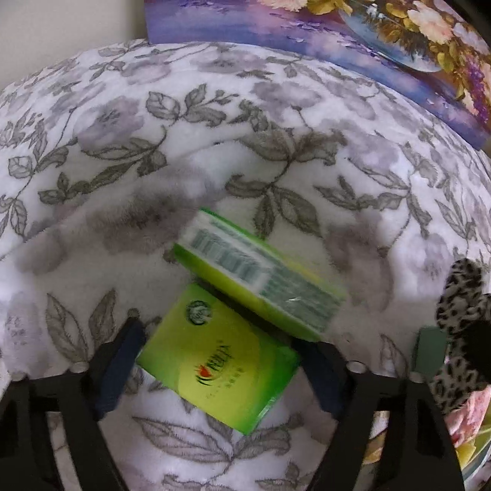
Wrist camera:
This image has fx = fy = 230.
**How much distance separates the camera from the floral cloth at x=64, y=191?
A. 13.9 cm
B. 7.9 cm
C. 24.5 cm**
A. 13.9 cm

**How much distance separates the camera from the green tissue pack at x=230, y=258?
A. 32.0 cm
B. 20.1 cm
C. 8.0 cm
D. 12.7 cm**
C. 8.0 cm

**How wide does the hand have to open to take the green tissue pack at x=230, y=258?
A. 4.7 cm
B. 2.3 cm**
B. 2.3 cm

